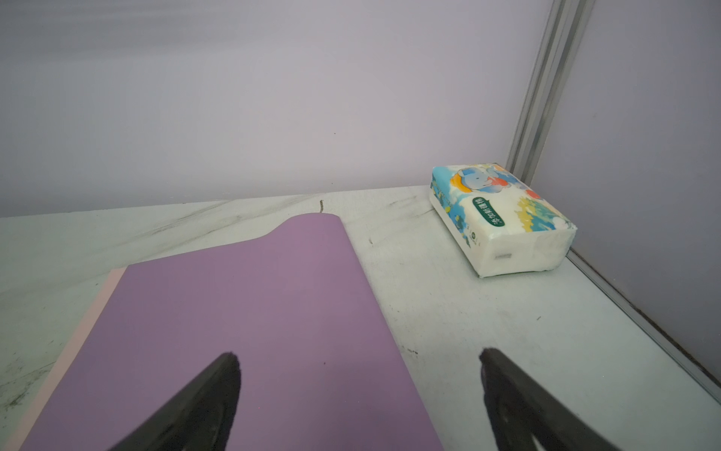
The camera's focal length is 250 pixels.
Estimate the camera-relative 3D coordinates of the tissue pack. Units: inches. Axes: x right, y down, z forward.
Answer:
5.4, 0.0, 9.2
